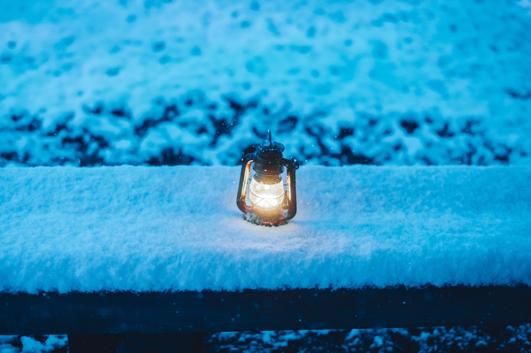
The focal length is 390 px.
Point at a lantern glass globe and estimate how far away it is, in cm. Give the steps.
Location: (266, 194)
Edges: (249, 190), (283, 197)
Size in the image = √((283 − 249)² + (197 − 190)²) = 35 px
Actual size ≈ 8.2 cm
Distance = focal length × actual size / size in the image = 390 × 8.2 / 35 = 91.4 cm
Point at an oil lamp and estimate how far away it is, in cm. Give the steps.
Location: (267, 186)
Edges: (269, 132), (269, 225)
Size in the image = 225 − 132 = 93 px
Actual size ≈ 22.1 cm
Distance = focal length × actual size / size in the image = 390 × 22.1 / 93 = 92.7 cm
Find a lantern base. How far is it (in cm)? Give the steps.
Location: (267, 220)
Edges: (243, 218), (288, 221)
Size in the image = √((288 − 243)² + (221 − 218)²) = 45 px
Actual size ≈ 10.8 cm
Distance = focal length × actual size / size in the image = 390 × 10.8 / 45 = 93.6 cm
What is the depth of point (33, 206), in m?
1.002
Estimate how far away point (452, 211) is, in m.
1.022
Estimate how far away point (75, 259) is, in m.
0.792
